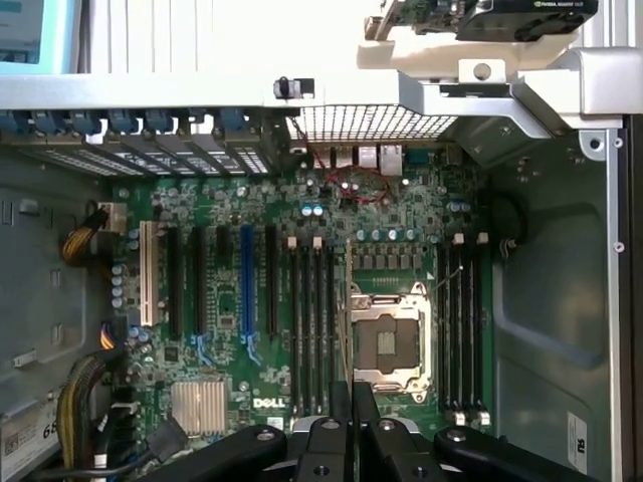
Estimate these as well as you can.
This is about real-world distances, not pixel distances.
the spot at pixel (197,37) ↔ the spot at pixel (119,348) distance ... 27 cm
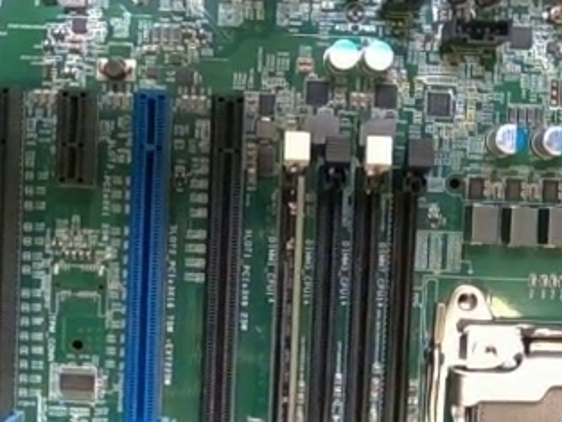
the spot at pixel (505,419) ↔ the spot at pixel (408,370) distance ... 3 cm
